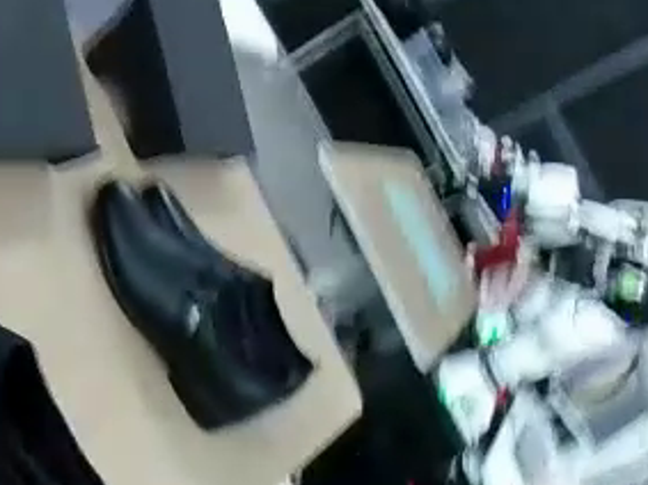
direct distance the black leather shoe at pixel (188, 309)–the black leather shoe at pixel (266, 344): 4 inches
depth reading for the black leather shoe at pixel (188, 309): 30 inches
